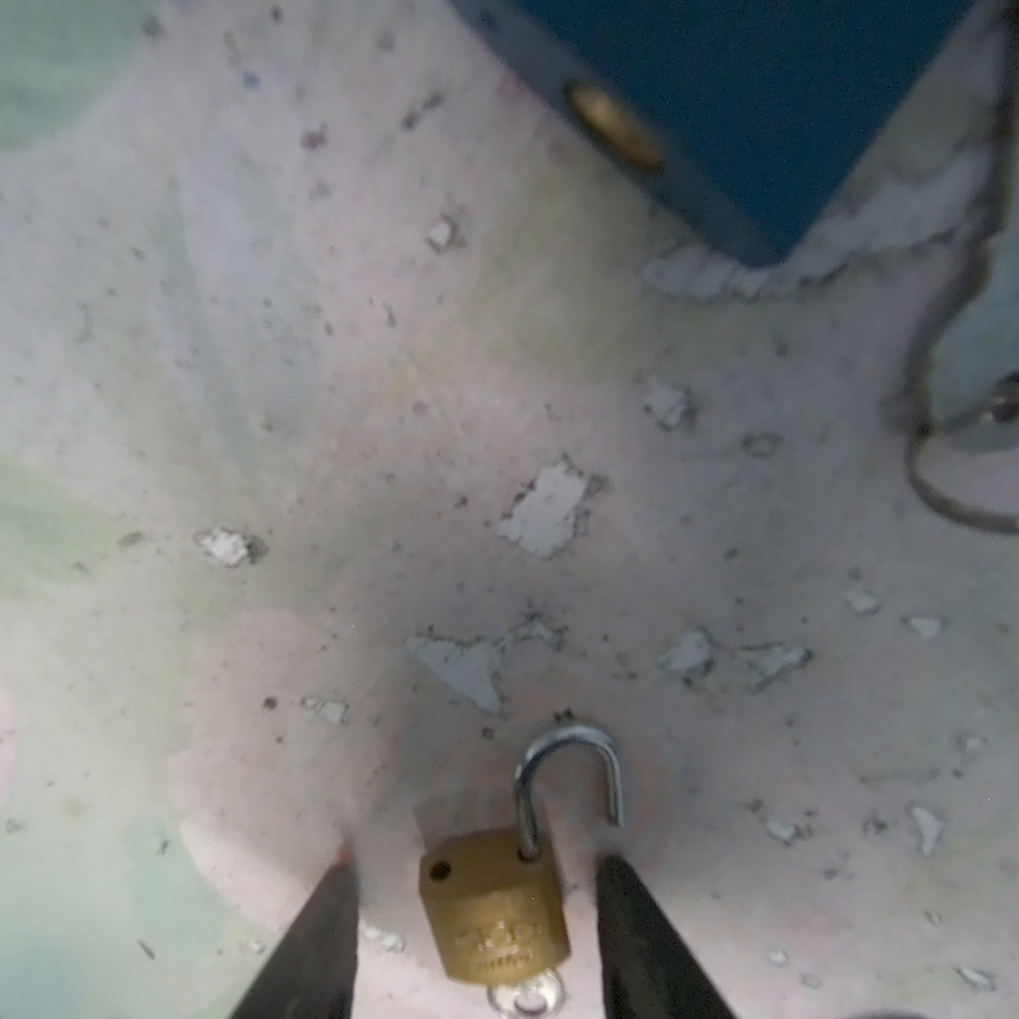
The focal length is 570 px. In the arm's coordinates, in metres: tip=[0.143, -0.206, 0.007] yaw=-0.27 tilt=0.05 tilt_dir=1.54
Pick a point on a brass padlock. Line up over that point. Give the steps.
Brass padlock: pixel (490, 879)
Where the gripper would land: (466, 888)
Error right in the picture ≈ 0.003 m
Error up in the picture ≈ 0.008 m
Picture right, in the arm's axes = (cos(yaw), sin(yaw)) = (cos(-0.27), sin(-0.27)) = (0.964, -0.267)
Picture up, in the arm's axes = (-sin(yaw), cos(yaw)) = (0.267, 0.964)
Move = error right × picture right + error up × picture up = 0.003 × (0.964, -0.267) + 0.008 × (0.267, 0.964) = (0.005, 0.007) m
New position = tip + move = (0.143, -0.206) + (0.005, 0.007) = (0.148, -0.199) m
Distance to move = √(0.005² + 0.007²) = 0.009 m
Lined up already (within 0.02 m)? 0.009 < 0.02, so yes
